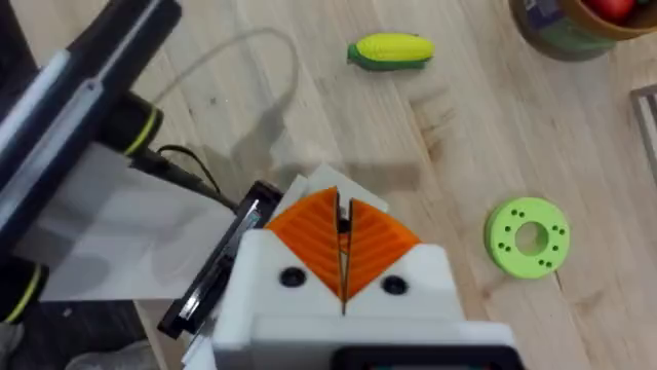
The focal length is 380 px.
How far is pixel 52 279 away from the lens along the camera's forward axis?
0.438 ft

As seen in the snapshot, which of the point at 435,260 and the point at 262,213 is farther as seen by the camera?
the point at 262,213

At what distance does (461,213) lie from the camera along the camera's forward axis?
1.378 ft

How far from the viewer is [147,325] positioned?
1.309ft

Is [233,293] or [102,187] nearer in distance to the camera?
[233,293]

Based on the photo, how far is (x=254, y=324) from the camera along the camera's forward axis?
0.326 feet

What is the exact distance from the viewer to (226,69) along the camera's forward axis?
0.404 m

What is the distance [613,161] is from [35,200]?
52.0cm

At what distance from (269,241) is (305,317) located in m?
0.037

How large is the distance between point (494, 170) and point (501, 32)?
15.4cm

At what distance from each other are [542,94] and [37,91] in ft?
1.500

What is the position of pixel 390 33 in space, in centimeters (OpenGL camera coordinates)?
(5.9, 15.1, -38.8)

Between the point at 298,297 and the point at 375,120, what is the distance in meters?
0.324

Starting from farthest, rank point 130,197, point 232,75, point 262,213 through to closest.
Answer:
point 232,75 > point 262,213 > point 130,197

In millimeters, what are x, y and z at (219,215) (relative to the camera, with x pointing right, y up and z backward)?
(-63, -20, -206)

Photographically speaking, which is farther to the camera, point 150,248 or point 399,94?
point 399,94

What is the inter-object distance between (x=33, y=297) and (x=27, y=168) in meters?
0.044

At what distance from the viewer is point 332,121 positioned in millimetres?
411

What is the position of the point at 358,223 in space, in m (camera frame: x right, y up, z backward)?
(0.010, -0.017, -0.148)

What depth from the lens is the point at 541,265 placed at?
406mm

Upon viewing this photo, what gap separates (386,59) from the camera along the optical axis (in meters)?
0.381

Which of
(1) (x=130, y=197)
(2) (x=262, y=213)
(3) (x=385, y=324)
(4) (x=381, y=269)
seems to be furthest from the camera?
(2) (x=262, y=213)

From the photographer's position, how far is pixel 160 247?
0.175 m
